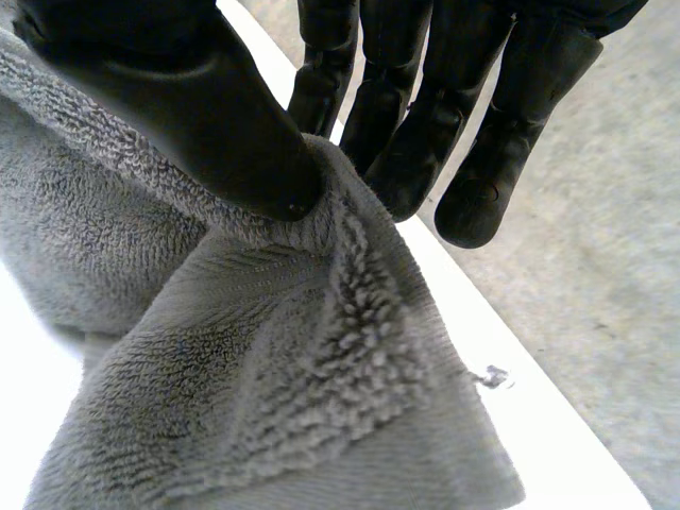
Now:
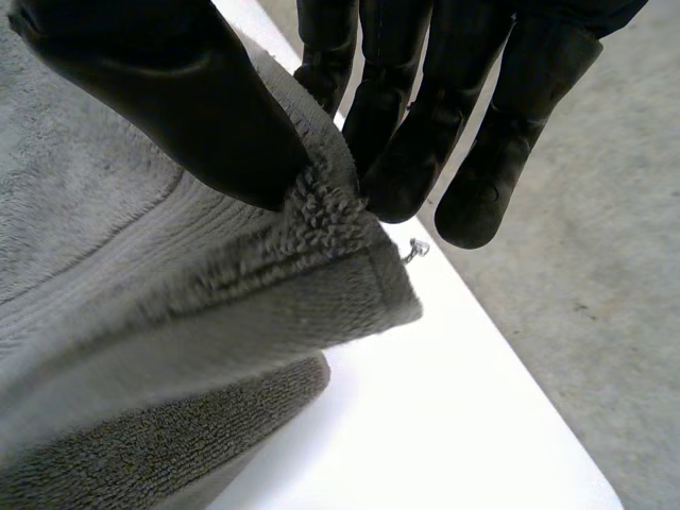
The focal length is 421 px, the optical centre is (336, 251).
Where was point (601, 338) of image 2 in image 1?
[621, 354]
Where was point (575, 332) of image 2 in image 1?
[596, 349]
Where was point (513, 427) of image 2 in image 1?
[547, 440]
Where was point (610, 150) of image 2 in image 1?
[619, 184]
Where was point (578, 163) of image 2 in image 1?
[590, 196]
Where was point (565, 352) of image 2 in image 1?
[588, 367]
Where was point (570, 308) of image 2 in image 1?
[590, 327]
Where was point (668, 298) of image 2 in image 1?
out of view
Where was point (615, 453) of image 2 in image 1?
[641, 459]
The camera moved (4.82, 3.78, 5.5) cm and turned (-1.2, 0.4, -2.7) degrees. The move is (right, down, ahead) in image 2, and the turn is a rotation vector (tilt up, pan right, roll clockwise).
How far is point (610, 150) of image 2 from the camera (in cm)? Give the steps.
Same point in image 1: (619, 184)
Lens distortion: small
Corrected for the turn = (619, 184) rotated by (1.2, -0.4, 2.7) degrees = (619, 189)
Shift in y = 189 - 150 = 39 px
Pixels from centre = 189 - 251 = -62 px
Depth = (focal length · move down - pixels from centre · move ahead) / shift = (421 · 3.78 - (-62) · 5.5) / 39 = (1591.38 - (-341)) / 39 = 1932.38 / 39 = 49.5 cm
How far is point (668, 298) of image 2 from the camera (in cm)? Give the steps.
Same point in image 1: out of view, so can't triangulate
Estimated depth ≈ 46.9 cm
